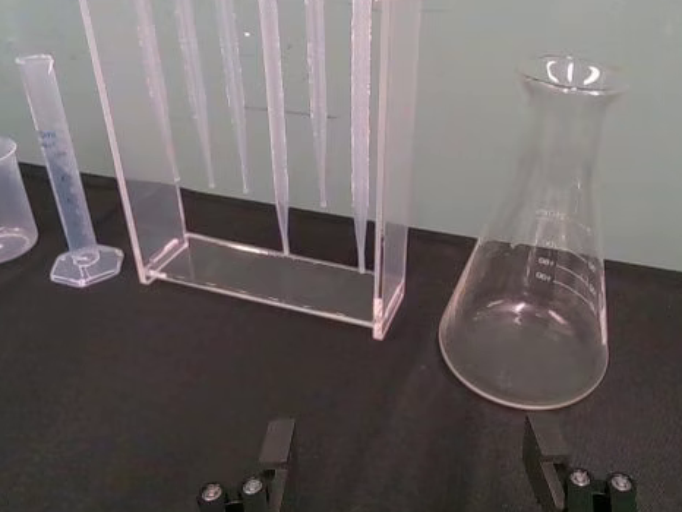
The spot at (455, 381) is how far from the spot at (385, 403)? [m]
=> 0.038 m
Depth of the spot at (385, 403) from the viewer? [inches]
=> 10.9 in
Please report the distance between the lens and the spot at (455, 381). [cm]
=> 28.7 cm
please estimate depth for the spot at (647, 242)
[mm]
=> 604 mm
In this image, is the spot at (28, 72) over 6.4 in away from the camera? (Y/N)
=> Y
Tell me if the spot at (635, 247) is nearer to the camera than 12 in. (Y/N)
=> N
